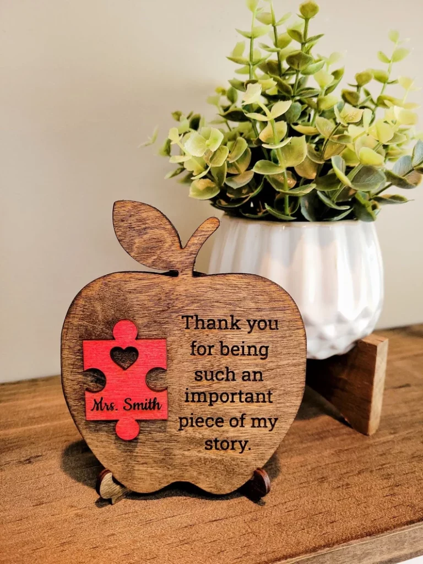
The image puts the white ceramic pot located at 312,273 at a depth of fourteen inches.
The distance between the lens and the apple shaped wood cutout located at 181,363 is twelve inches.
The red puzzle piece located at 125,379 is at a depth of twelve inches.
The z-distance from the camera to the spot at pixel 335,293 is fourteen inches.
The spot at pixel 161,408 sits twelve inches from the camera.
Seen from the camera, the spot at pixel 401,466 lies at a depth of fourteen inches.
